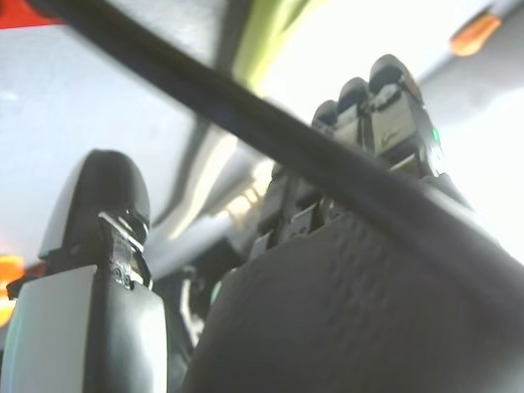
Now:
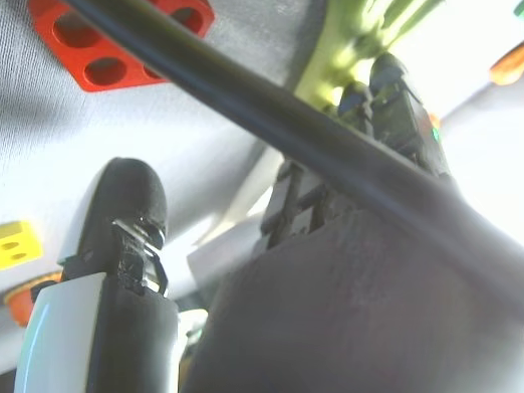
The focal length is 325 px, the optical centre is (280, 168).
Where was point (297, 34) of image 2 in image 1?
out of view
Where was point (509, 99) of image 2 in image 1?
[470, 71]
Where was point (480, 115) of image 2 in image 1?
[442, 88]
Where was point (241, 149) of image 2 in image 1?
[185, 117]
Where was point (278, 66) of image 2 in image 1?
[209, 16]
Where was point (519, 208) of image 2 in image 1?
[480, 181]
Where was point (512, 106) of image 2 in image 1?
[473, 78]
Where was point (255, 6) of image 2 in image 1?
out of view
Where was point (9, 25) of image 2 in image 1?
out of view
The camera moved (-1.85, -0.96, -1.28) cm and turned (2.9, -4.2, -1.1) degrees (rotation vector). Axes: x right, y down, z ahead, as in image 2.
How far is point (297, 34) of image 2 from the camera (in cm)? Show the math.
Match in image 1: out of view, so can't triangulate
Depth ≈ 14.7 cm
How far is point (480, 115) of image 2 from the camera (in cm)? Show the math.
Match in image 1: (442, 88)
Lens distortion: small
Corrected for the turn = (442, 88) rotated by (-2.9, 4.2, 1.1) degrees = (472, 106)
Shift in y = 106 − 115 = -9 px, too small to triangulate
Depth ≈ 46.3 cm
